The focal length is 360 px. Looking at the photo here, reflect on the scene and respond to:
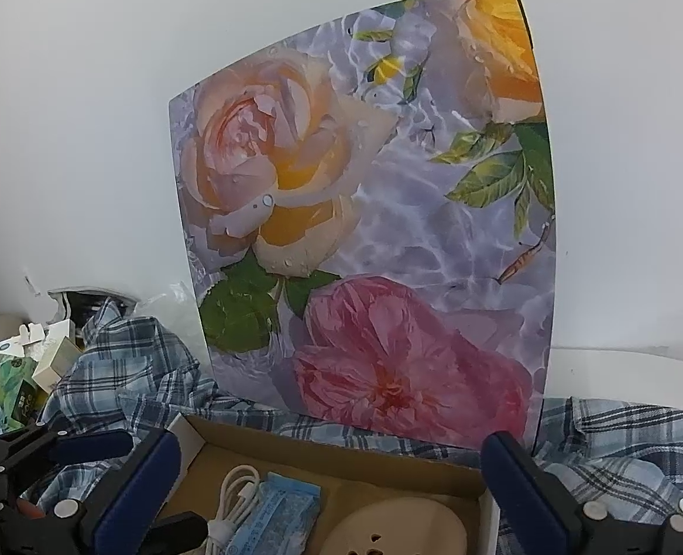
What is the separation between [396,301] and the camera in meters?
0.222

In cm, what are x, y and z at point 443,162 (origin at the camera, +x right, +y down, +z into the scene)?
(5.6, -6.5, 18.8)

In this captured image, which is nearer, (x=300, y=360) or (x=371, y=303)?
(x=371, y=303)

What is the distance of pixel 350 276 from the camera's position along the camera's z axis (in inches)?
9.23

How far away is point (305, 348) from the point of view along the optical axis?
0.268m

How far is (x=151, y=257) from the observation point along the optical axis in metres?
0.445

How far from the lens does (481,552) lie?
0.429 ft

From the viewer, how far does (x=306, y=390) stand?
0.912 ft

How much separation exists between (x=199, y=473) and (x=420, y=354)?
7.74 inches

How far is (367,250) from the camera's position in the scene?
0.734 ft

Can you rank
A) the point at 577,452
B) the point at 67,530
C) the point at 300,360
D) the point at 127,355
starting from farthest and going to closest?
the point at 127,355 → the point at 300,360 → the point at 577,452 → the point at 67,530

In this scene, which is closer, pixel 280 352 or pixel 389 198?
pixel 389 198

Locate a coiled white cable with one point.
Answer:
(212,541)

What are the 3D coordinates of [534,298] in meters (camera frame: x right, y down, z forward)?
(0.106, 0.009, 0.179)

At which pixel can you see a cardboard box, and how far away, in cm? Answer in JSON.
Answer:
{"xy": [347, 459], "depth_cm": 20.1}

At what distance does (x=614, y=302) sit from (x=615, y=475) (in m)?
0.163

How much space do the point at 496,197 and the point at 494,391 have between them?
0.381 ft

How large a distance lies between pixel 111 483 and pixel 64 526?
0.065 ft

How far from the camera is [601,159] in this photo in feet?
0.667
